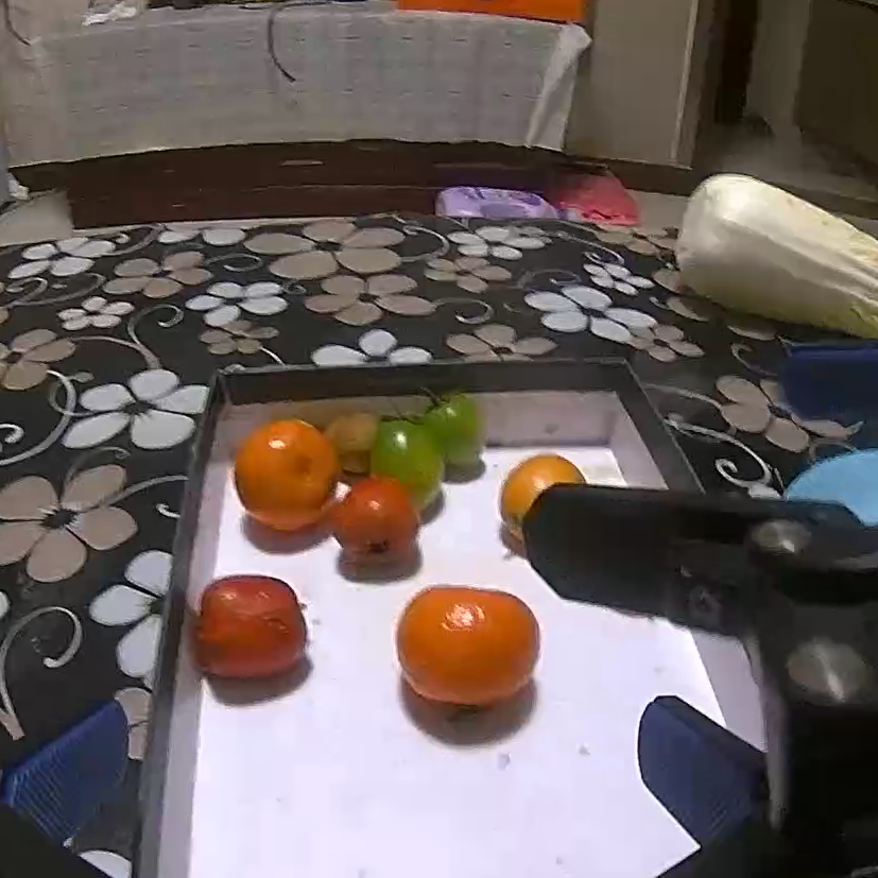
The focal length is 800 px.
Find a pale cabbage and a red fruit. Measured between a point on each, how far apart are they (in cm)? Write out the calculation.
Pale cabbage: pixel (760, 252), depth ≈ 41.6 cm
Red fruit: pixel (254, 631), depth ≈ 23.0 cm
Gap in the image plane ≈ 32.5 cm
Depth gap = 41.6 − 23.0 = 18.6 cm
Straight-line distance = √(gap in the image plane² + depth gap²) = √(32.5² + 18.6²) = 37.4 cm
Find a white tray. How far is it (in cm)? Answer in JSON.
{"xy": [324, 793], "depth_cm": 21.7}
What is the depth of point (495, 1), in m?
1.44
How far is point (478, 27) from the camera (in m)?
1.44
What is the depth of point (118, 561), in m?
0.29
